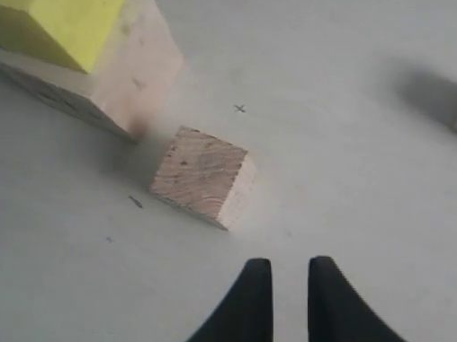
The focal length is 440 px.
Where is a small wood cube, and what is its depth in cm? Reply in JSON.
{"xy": [205, 175], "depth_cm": 28.1}
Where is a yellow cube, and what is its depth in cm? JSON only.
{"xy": [57, 13], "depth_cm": 23.3}
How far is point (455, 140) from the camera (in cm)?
33.1
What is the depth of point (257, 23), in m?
0.368
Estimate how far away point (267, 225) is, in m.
0.320
